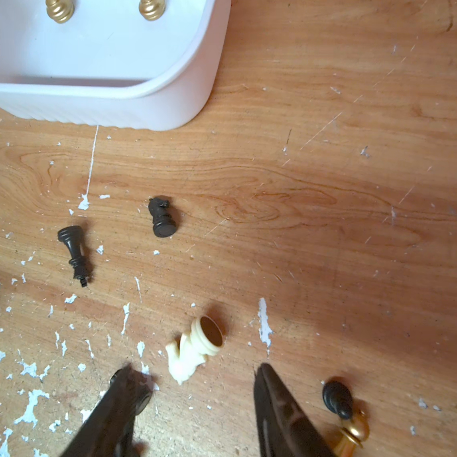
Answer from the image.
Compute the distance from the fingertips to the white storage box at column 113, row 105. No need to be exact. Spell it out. seventeen centimetres
